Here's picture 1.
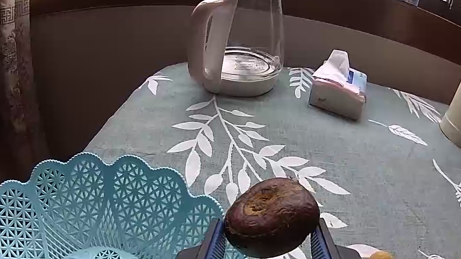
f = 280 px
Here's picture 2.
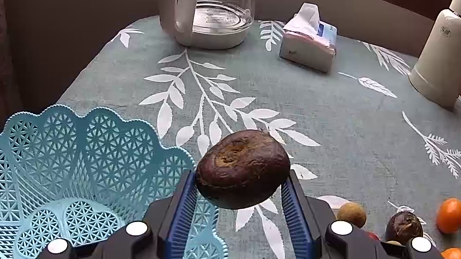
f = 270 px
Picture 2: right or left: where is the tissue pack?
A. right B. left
A
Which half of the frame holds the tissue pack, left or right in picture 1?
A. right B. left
A
